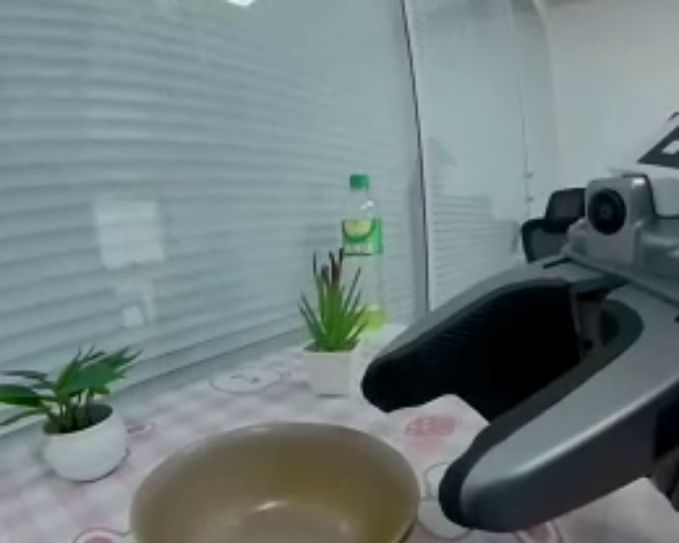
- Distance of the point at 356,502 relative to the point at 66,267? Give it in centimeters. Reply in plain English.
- The straight-line distance between the point at 66,267 and the point at 356,502 is 36.8 cm.
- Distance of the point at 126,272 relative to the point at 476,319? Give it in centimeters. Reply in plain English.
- The straight-line distance between the point at 476,319 and the point at 126,272 is 37.8 cm.
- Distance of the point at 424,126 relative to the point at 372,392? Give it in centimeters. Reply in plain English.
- The straight-line distance between the point at 372,392 and the point at 424,126 is 87.1 cm.
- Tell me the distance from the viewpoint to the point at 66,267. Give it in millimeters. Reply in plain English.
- Relative to the camera, the point at 66,267 sits at a depth of 349 mm.
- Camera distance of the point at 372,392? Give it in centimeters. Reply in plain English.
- Seen from the camera, the point at 372,392 lies at a depth of 16.2 cm.
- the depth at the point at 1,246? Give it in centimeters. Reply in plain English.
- Looking through the camera, the point at 1,246 is about 29.8 cm away.
